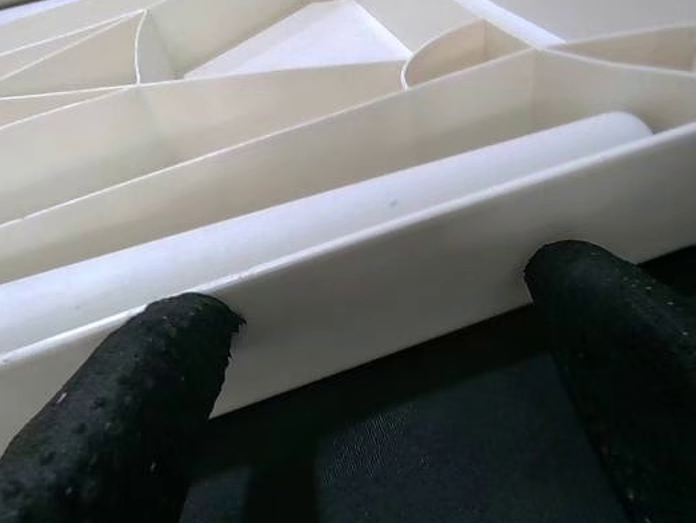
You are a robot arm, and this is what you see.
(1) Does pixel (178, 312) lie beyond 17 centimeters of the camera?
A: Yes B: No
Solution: B
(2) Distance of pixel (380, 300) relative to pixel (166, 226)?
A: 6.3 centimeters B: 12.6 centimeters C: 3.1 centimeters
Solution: A
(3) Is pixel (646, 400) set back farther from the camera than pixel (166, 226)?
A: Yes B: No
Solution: B
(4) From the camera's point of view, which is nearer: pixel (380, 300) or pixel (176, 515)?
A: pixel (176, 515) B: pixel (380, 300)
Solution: A
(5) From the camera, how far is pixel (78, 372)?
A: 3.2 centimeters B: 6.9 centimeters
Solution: B
